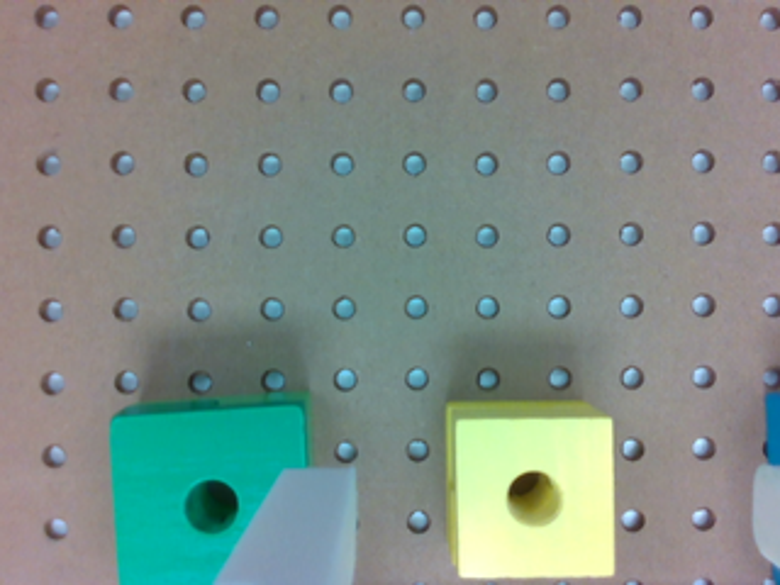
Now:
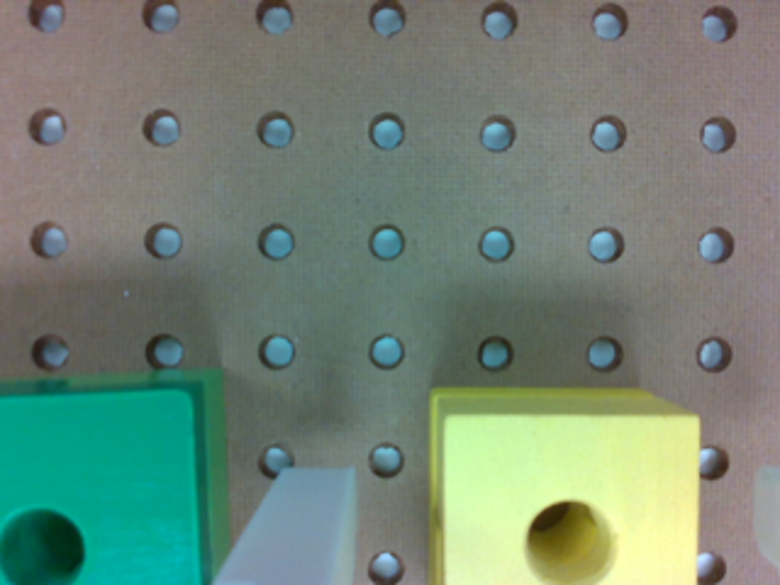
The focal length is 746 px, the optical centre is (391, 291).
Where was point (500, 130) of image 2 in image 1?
[489, 233]
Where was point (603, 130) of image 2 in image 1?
[555, 233]
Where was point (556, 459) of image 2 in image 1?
[525, 445]
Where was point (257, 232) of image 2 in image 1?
[331, 302]
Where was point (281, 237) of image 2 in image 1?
[347, 304]
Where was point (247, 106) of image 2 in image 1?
[325, 221]
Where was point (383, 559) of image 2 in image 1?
[417, 515]
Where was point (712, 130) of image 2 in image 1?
[628, 231]
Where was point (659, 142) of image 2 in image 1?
[592, 239]
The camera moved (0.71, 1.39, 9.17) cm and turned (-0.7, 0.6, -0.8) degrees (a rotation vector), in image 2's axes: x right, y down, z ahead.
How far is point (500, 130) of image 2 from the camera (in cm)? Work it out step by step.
Same point in image 1: (489, 233)
Lens distortion: small
With the camera's turn undone = (489, 233) rotated by (0.7, -0.6, 0.8) degrees = (482, 225)
Shift in y = 225 − 130 = 95 px
Pixels from centre = 225 − 291 = -66 px
Depth = (focal length × move down − pixels from centre × move ahead) ÷ shift = (746 × 1.39 − (-66) × 9.17) ÷ 95 = (1036.94 − (-605.22)) ÷ 95 = 1642.16 ÷ 95 = 17.3 cm
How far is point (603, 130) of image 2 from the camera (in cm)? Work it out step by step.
Same point in image 1: (555, 233)
Lens distortion: small
With the camera's turn undone = (555, 233) rotated by (0.7, -0.6, 0.8) degrees = (548, 226)
Shift in y = 226 − 130 = 96 px
Pixels from centre = 226 − 291 = -65 px
Depth = (focal length × move down − pixels from centre × move ahead) ÷ shift = (746 × 1.39 − (-65) × 9.17) ÷ 96 = (1036.94 − (-596.05)) ÷ 96 = 1632.99 ÷ 96 = 17.0 cm
